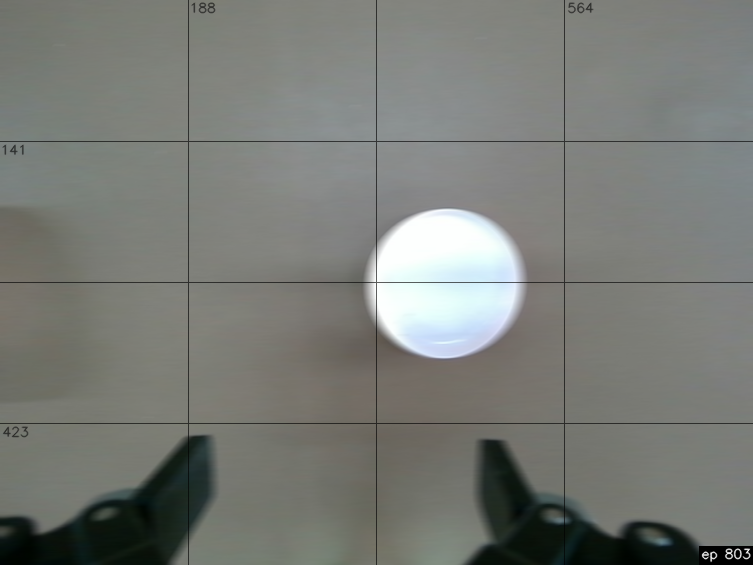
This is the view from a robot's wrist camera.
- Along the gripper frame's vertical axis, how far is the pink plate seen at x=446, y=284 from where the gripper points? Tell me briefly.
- 13 millimetres up in the wrist view.
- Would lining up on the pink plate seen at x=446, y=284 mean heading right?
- yep
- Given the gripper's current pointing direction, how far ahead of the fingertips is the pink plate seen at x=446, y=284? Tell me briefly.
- 406 millimetres.
